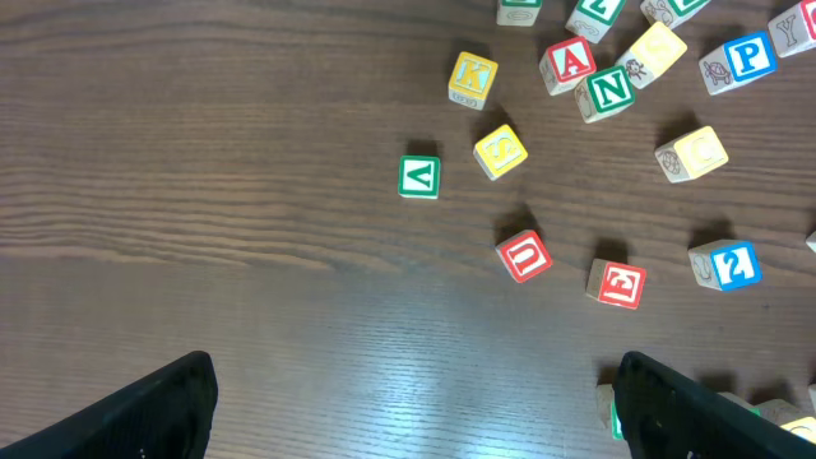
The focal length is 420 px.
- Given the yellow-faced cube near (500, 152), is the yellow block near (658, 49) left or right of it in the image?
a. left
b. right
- b
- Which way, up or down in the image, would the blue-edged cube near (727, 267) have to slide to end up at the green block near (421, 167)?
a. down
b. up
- b
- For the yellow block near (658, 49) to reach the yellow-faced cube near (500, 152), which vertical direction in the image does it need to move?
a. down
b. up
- a
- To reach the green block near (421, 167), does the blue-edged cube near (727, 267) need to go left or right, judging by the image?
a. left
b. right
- a
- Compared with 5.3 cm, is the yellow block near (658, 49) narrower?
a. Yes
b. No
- a
